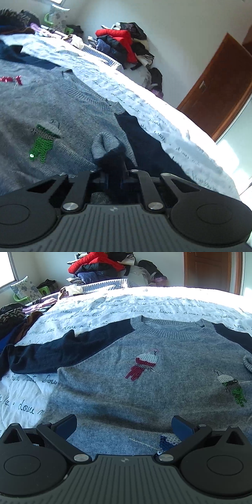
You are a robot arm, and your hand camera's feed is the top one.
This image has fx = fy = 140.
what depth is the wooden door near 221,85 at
206 centimetres
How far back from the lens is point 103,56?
101 centimetres
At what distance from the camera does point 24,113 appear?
15 centimetres
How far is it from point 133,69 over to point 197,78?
114 centimetres
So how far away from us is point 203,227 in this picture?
4 centimetres
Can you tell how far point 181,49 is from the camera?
208 centimetres
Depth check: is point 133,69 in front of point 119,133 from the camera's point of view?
No
